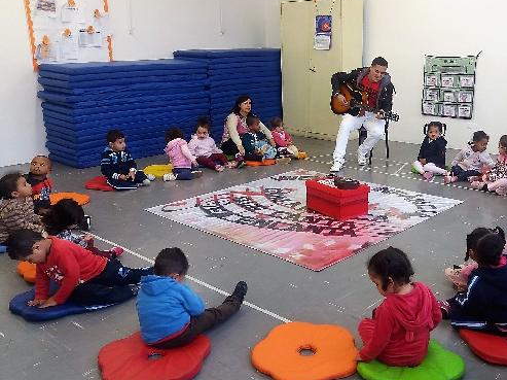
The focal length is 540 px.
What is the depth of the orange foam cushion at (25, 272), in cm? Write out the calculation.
Edge pixels: (27, 261), (27, 283)
Real size ≈ 15.6 cm
Size in the image = 283 − 261 = 22 px
Depth = focal length × real size ÷ size in the image = 540 × 15.6 ÷ 22 = 382.9 cm
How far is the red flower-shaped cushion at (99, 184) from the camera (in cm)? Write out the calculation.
Edge pixels: (84, 185), (113, 188)
Real size ≈ 33.4 cm
Size in the image = √((113 − 84)² + (188 − 185)²) = 29 px
Depth = focal length × real size ÷ size in the image = 540 × 33.4 ÷ 29 = 621.9 cm
